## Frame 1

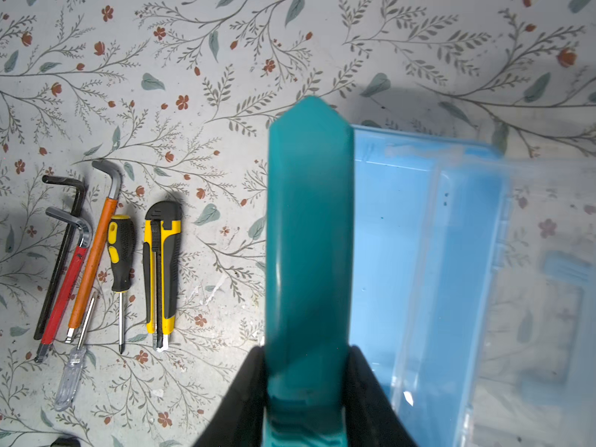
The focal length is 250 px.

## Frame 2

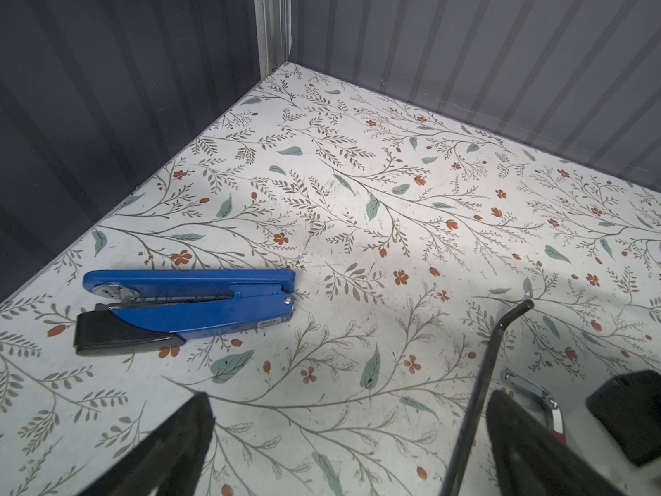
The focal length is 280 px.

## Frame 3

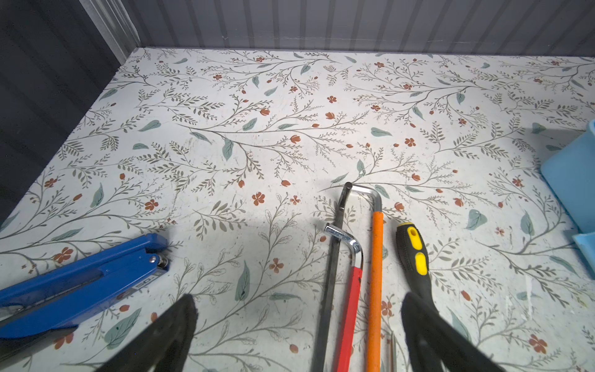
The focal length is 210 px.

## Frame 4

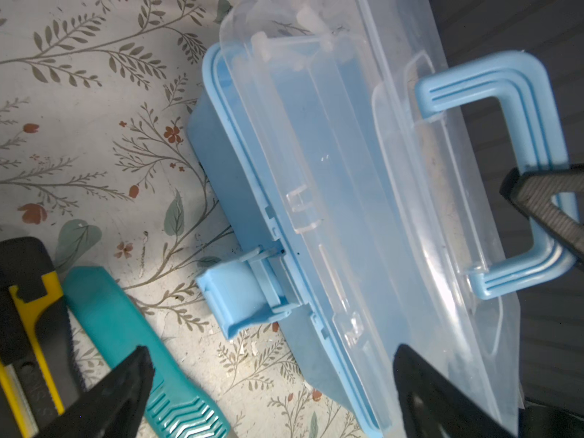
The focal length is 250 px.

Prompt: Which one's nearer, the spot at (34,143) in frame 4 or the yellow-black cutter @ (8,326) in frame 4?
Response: the yellow-black cutter @ (8,326) in frame 4

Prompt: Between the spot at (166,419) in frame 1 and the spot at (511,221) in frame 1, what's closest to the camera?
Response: the spot at (511,221) in frame 1

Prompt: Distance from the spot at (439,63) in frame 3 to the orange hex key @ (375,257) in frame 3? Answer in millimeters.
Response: 425 millimeters

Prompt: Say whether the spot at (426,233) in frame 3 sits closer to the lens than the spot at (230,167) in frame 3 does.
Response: yes

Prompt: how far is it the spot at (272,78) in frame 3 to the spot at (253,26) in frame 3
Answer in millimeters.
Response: 154 millimeters

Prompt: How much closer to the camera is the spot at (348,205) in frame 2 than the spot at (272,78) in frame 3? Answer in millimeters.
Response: 61 millimeters

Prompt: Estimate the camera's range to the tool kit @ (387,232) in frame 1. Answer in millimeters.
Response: 256 millimeters

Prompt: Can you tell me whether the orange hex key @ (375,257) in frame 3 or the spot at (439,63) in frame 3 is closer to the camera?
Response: the orange hex key @ (375,257) in frame 3

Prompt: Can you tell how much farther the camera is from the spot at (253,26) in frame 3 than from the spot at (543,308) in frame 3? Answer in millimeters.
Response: 243 millimeters

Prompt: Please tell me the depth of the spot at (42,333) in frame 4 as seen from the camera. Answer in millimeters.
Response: 115 millimeters

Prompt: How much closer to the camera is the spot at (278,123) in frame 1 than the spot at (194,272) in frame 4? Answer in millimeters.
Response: 98 millimeters

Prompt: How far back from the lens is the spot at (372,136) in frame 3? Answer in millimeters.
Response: 319 millimeters

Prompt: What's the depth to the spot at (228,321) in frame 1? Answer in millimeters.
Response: 292 millimeters

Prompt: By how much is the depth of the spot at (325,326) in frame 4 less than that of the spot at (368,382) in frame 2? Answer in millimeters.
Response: 82 millimeters

